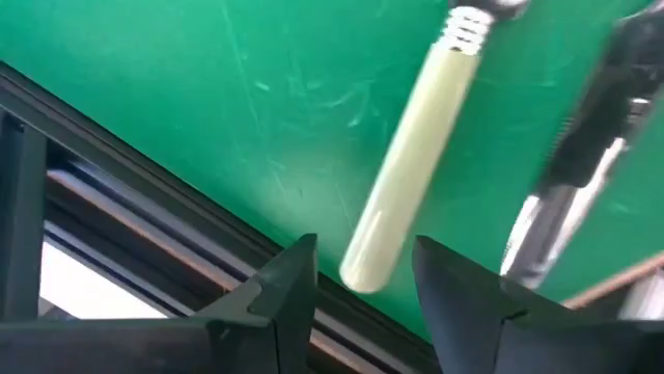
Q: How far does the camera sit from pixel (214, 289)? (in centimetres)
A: 16.2 centimetres.
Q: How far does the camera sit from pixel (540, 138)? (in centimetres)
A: 9.9 centimetres.
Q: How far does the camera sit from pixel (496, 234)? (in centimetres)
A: 12.0 centimetres.
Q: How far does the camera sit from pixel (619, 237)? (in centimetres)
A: 10.9 centimetres.
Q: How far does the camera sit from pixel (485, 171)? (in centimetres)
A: 10.9 centimetres.
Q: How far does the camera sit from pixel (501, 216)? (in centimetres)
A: 11.6 centimetres.
